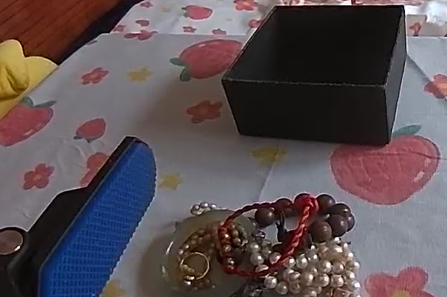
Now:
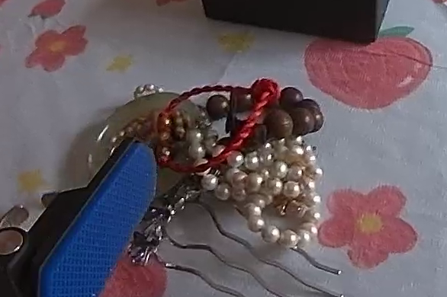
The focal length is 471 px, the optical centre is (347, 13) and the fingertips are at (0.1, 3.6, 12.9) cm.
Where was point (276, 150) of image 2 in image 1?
[320, 250]
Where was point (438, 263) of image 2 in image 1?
out of view
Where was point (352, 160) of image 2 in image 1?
[381, 248]
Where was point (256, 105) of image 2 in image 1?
[300, 218]
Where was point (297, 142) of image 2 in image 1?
[336, 242]
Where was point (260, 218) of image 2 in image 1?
out of view
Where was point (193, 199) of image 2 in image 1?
[257, 296]
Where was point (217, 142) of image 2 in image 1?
[272, 250]
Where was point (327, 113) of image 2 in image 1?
[356, 212]
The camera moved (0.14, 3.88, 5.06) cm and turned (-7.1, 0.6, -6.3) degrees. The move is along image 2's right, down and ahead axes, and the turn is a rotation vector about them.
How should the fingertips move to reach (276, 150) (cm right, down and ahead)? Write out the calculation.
Match in image 1: (320, 250)
Lens distortion: too large to triangulate
Depth: about 20.6 cm
Right of the camera: about -3.2 cm
Down from the camera: about 6.3 cm
From the fingertips = (right, down, depth) - fingertips = (-3.2, 6.3, 20.6) - (0.1, 3.6, 12.9) = (-3.3, 2.7, 7.7) cm
Between the fingers? no
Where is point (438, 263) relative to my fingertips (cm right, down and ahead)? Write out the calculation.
Match in image 1: out of view, so can't triangulate
Depth: about 17.8 cm
Right of the camera: about 3.9 cm
Down from the camera: about 10.7 cm
From the fingertips = (right, down, depth) - fingertips = (3.9, 10.7, 17.8) - (0.1, 3.6, 12.9) = (3.8, 7.1, 4.9) cm
Between the fingers? no
